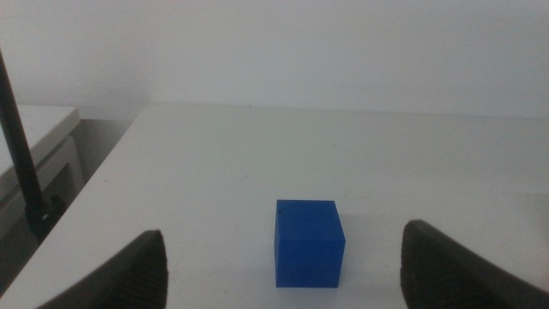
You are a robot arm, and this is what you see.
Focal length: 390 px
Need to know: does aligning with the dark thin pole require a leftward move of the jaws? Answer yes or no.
yes
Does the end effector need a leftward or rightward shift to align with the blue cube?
right
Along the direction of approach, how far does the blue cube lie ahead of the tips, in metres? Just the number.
0.142
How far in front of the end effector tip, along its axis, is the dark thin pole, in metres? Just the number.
0.305
